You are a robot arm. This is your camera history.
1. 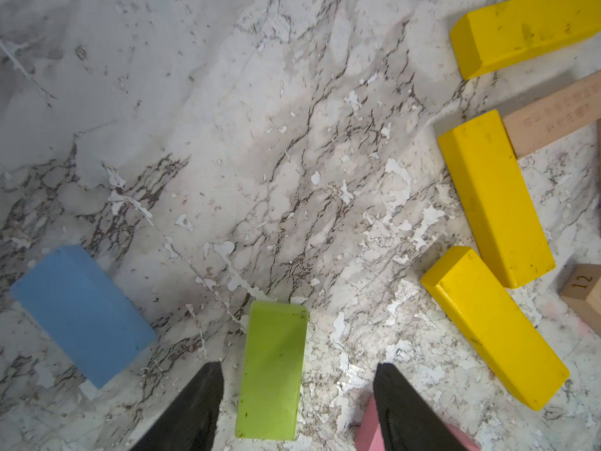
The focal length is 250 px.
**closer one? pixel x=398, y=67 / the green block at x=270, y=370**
The green block at x=270, y=370.

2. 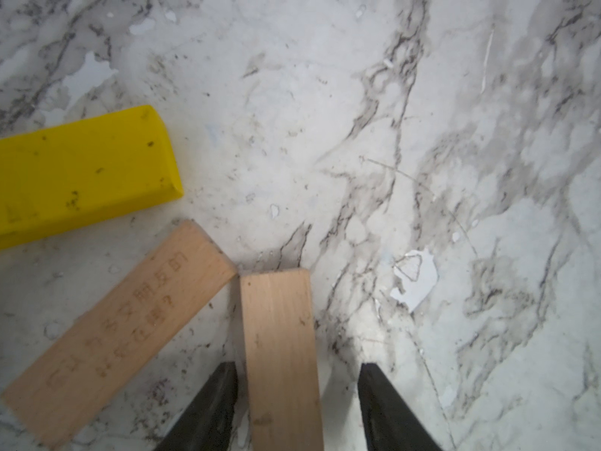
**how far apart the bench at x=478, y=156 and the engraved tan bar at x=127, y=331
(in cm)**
About 15.6 centimeters.

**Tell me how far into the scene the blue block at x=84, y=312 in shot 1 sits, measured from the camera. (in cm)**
About 11.6 centimeters.

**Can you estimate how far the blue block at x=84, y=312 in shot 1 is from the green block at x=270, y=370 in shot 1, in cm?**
About 9.2 centimeters.

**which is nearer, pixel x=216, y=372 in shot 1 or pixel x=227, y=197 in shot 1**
Pixel x=216, y=372 in shot 1.

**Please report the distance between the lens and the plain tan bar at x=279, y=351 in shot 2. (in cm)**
About 8.2 centimeters.

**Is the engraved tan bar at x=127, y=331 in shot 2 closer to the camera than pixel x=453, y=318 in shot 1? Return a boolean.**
True

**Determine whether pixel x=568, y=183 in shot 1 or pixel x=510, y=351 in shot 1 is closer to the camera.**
Pixel x=510, y=351 in shot 1.

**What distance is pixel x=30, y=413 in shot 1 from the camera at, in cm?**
About 12.6 centimeters.

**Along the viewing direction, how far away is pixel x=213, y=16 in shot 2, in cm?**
About 10.5 centimeters.

